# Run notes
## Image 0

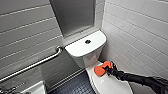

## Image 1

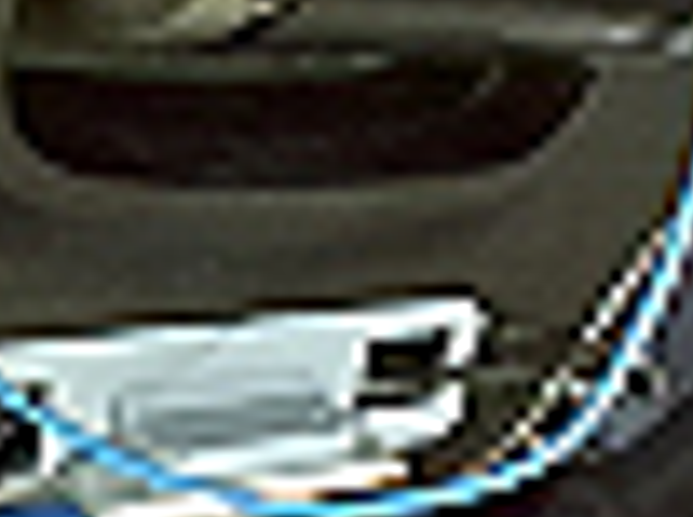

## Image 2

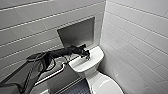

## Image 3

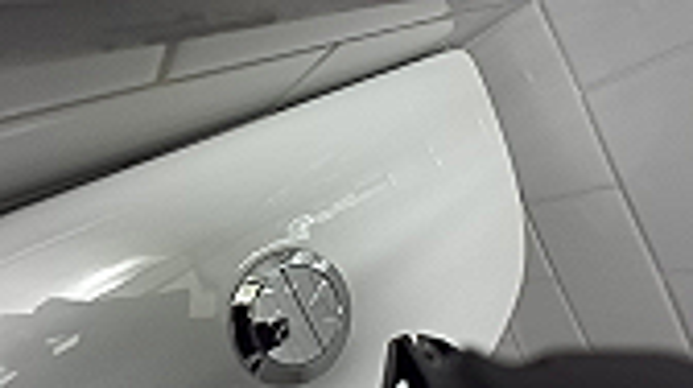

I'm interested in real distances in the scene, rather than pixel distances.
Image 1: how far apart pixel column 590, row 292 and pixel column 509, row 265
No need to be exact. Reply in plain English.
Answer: That's roughly 5 centimeters.
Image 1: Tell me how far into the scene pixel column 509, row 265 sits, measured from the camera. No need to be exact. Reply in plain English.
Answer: It's about 44 centimeters away.
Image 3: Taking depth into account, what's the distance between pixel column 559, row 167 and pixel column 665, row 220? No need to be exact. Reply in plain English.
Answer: Best guess: 8 centimeters.
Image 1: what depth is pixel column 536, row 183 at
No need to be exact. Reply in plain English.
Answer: The camera is 43 centimeters from pixel column 536, row 183.
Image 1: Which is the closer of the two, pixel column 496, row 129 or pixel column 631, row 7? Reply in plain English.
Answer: Pixel column 631, row 7 sits closer.
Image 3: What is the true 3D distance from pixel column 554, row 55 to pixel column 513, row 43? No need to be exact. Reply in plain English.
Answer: Around 3 centimeters.
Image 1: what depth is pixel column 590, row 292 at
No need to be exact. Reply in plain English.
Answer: Pixel column 590, row 292 sits about 48 centimeters away.
